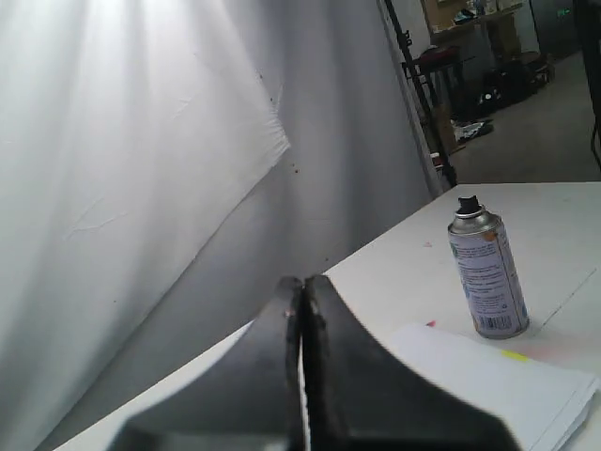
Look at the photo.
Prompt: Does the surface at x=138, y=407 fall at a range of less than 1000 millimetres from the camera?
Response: Yes.

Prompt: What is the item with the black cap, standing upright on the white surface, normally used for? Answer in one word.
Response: Spraying

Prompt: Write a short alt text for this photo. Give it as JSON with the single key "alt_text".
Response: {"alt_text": "A tilted view of a white tabletop with a can and white sheets on it, beside a pale hanging sheet, with dark gripper parts in the foreground."}

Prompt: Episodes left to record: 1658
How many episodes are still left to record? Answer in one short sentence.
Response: There are 1658 episodes left to record.

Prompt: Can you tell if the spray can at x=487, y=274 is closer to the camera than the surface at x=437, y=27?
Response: Yes.

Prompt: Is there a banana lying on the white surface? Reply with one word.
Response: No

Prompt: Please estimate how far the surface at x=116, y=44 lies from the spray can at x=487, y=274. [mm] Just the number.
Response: 727

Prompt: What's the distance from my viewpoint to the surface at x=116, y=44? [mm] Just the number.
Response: 840

